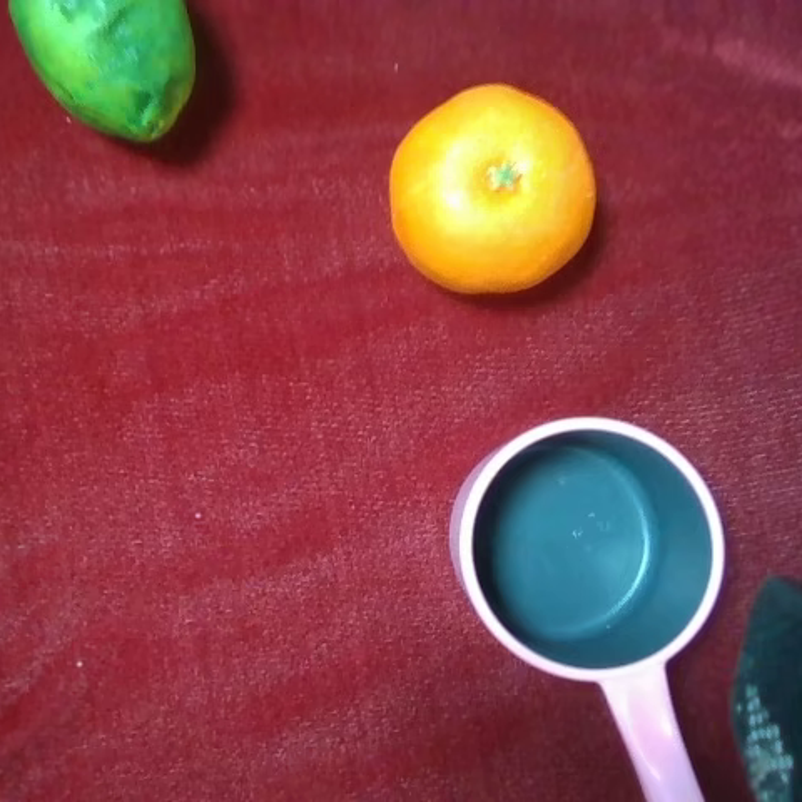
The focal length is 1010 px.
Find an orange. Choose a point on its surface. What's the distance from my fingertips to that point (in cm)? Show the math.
Where the fingertips would meet: pixel (323, 654), depth ≈ 12.4 cm
Orange: pixel (492, 174), depth ≈ 35.1 cm
Forward = object depth - fingertip depth = 35.1 - 12.4 = 22.7 cm
Right of the fingertips ≈ 6.5 cm
Down from the fingertips ≈ -11.1 cm
Distance = √(forward² + right² + down²) = √(22.7² + 6.5² + (-11.1)²) = 26.1 cm
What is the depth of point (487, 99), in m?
0.360
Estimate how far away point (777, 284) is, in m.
0.403
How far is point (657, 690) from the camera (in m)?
0.336
